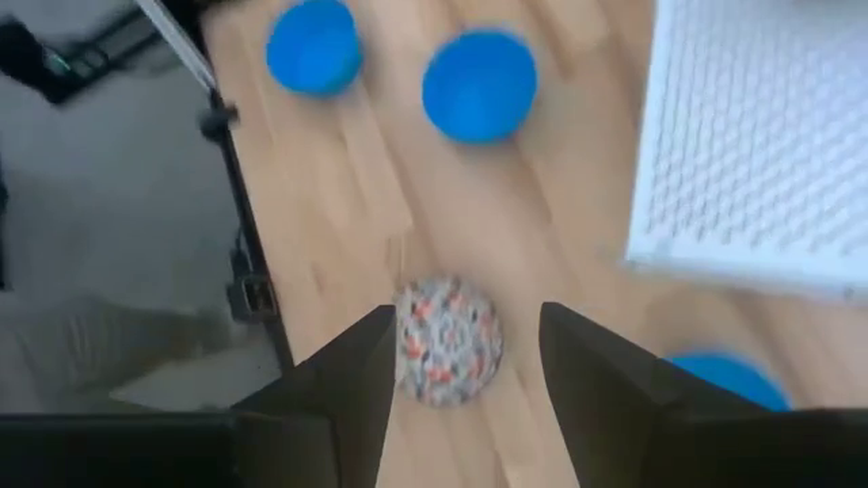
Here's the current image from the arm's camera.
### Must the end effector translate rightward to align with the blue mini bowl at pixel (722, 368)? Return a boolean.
true

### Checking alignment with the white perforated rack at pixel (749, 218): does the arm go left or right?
right

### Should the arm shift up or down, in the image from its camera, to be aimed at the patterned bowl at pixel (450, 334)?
down

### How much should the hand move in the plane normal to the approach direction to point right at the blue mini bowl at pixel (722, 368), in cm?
right by 23.5 centimetres, down by 16.7 centimetres

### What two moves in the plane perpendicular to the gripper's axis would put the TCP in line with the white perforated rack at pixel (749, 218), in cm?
right by 19.9 centimetres, down by 2.7 centimetres

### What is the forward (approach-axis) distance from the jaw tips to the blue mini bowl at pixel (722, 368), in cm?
roughly 21.0 centimetres

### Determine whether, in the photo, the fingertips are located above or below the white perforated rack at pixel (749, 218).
below

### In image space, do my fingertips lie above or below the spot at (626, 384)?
above

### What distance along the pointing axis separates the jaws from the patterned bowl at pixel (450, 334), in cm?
roughly 25.4 centimetres

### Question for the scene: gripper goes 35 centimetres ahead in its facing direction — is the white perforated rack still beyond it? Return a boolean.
false

